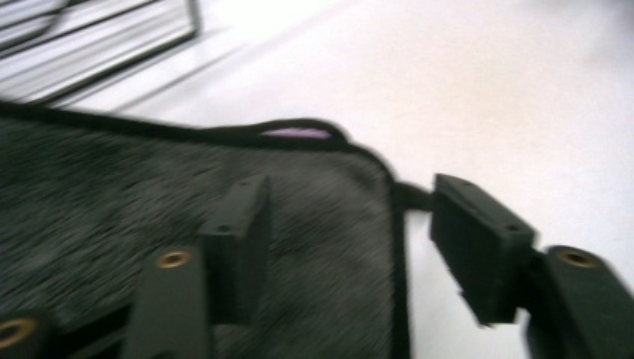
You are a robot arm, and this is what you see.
**Question:** How far does the camera sit from pixel (392, 148) in mm? No need to be exact. Answer in JSON.
**Answer:** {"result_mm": 183}

**Question:** How far does the camera sit from pixel (241, 142) in mm? No need to be exact. Answer in JSON.
**Answer:** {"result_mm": 150}

**Question:** How far does the camera sit from pixel (364, 177) in mm? No need to be exact. Answer in JSON.
**Answer:** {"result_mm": 150}

**Question:** How far does the camera sit from pixel (60, 231) in mm? No need to be exact. Answer in JSON.
**Answer:** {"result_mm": 124}

**Question:** How far does the camera sit from pixel (295, 171) in mm? No need to be exact. Answer in JSON.
**Answer:** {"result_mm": 149}

**Question:** How far does the camera sit from pixel (20, 111) in mm? No need to be exact. Answer in JSON.
**Answer:** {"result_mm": 134}

**Question:** Find the distance between pixel (139, 109) and the camera. (Unit: mm) No need to be exact. Answer in JSON.
**Answer:** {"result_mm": 177}

